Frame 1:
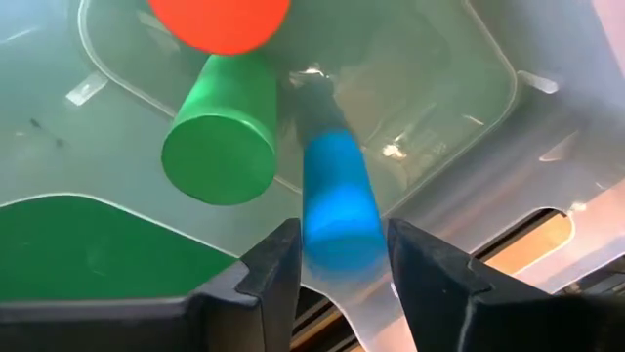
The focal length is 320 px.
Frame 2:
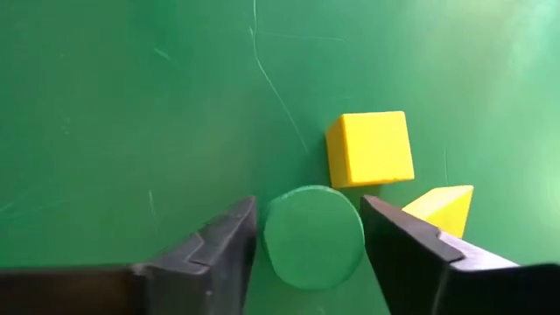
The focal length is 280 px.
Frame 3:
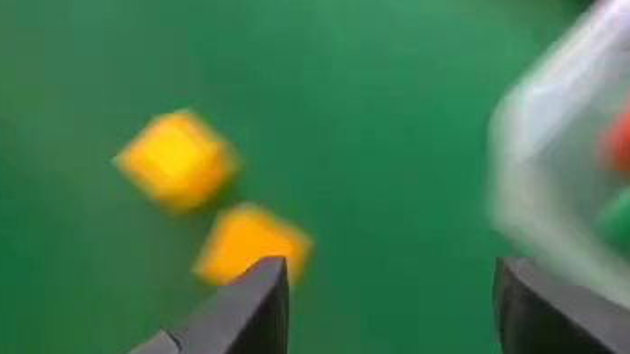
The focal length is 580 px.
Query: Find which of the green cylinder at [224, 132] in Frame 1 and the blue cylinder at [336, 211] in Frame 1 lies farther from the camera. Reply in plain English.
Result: Between the blue cylinder at [336, 211] in Frame 1 and the green cylinder at [224, 132] in Frame 1, the one that lies farther from the camera is the blue cylinder.
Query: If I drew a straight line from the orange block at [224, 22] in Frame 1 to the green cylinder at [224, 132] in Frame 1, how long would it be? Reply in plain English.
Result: The orange block at [224, 22] in Frame 1 and the green cylinder at [224, 132] in Frame 1 are 2.7 cm apart.
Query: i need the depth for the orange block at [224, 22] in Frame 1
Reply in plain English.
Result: The orange block at [224, 22] in Frame 1 has a depth from the camera of 6.9 cm.
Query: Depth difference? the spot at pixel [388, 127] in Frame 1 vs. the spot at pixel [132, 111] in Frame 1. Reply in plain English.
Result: Behind the spot at pixel [132, 111] in Frame 1, at a greater camera distance, sits the spot at pixel [388, 127] in Frame 1, by 2.3 cm.
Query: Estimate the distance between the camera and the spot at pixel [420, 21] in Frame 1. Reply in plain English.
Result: From the lens, the spot at pixel [420, 21] in Frame 1 is about 13.2 cm away.
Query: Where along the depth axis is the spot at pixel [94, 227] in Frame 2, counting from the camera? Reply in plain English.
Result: The camera depth at the spot at pixel [94, 227] in Frame 2 is 13.4 cm.
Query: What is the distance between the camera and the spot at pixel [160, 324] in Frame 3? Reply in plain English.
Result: Judging by eye, the spot at pixel [160, 324] in Frame 3 is 27.5 cm from the camera.
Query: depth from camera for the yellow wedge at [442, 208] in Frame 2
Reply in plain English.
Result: Relative to the camera, the yellow wedge at [442, 208] in Frame 2 sits at a depth of 12.8 cm.
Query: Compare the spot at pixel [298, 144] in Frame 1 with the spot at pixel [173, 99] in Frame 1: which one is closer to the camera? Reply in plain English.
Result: Between the spot at pixel [298, 144] in Frame 1 and the spot at pixel [173, 99] in Frame 1, the lens is nearest to the spot at pixel [173, 99] in Frame 1.
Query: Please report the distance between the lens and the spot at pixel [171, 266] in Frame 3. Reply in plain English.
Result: The z-distance from the camera to the spot at pixel [171, 266] in Frame 3 is 28.3 cm.
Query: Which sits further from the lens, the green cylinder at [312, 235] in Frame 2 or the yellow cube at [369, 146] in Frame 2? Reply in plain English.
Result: Of the yellow cube at [369, 146] in Frame 2 and the green cylinder at [312, 235] in Frame 2, the one with the larger depth is the yellow cube.
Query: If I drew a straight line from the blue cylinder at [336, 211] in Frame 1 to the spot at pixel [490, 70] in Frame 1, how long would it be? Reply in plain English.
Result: As the crow flies, the blue cylinder at [336, 211] in Frame 1 to the spot at pixel [490, 70] in Frame 1 is 10.6 cm.
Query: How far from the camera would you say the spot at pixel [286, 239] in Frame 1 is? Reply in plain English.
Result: Along the camera's viewing axis, the spot at pixel [286, 239] in Frame 1 is 8.8 cm out.
